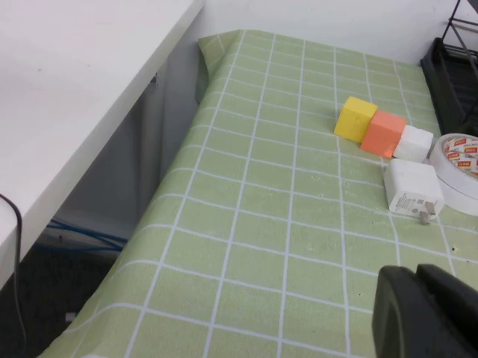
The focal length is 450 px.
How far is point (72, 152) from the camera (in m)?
0.382
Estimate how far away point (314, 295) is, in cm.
34.1
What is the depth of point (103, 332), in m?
0.291
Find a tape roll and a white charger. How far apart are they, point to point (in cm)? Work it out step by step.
Tape roll: at (458, 180), depth ≈ 44.2 cm
White charger: at (412, 186), depth ≈ 42.6 cm
Offset in the image plane ≈ 5.1 cm
Depth offset = 44.2 - 42.6 = 1.6 cm
Distance = √(offset in the image plane² + depth offset²) = √(5.1² + 1.6²) = 5.3 cm
